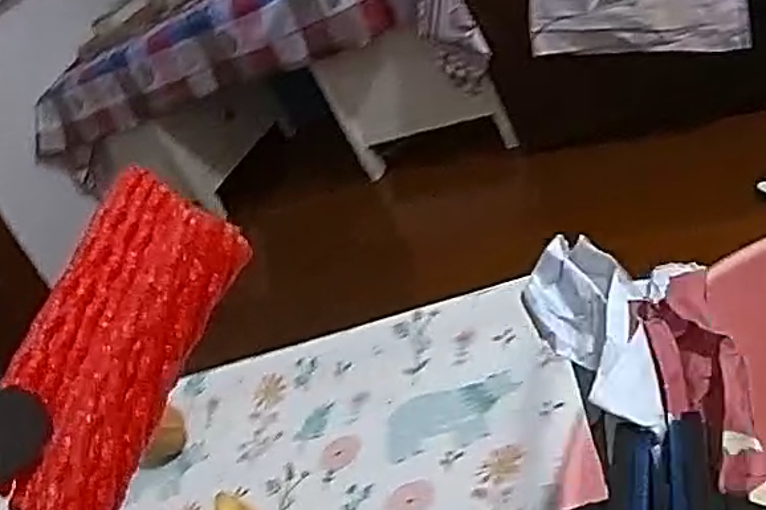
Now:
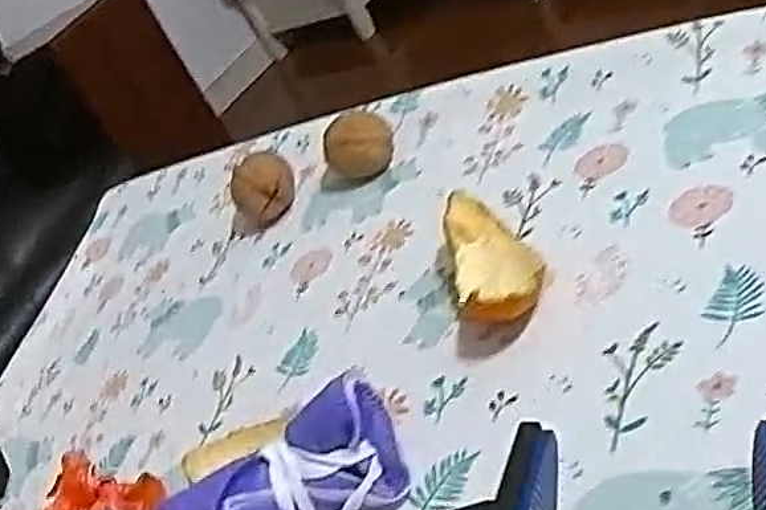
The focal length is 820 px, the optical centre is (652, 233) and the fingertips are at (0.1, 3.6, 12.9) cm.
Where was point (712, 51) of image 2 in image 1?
[429, 341]
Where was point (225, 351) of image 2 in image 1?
out of view
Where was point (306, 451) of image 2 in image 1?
out of view
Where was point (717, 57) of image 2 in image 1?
[433, 347]
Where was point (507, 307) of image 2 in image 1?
out of view
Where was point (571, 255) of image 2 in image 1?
out of view
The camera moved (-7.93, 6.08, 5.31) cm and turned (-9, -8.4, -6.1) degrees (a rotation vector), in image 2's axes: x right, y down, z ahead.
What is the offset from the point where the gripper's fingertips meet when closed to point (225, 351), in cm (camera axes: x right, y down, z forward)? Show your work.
Match in image 1: out of view, so can't triangulate
Depth by eye ≈ 32.0 cm
Right of the camera ≈ -18.6 cm
Down from the camera ≈ 5.2 cm
Offset = (right, down, depth) - fingertips = (-18.6, 5.2, 32.0) - (0.1, 3.6, 12.9) = (-18.7, 1.6, 19.1) cm
Between the fingers? no
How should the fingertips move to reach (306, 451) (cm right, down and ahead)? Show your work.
Match in image 1: out of view, so can't triangulate
Depth by eye ≈ 22.0 cm
Right of the camera ≈ -10.2 cm
Down from the camera ≈ 6.4 cm
Offset = (right, down, depth) - fingertips = (-10.2, 6.4, 22.0) - (0.1, 3.6, 12.9) = (-10.3, 2.8, 9.1) cm
Between the fingers? no
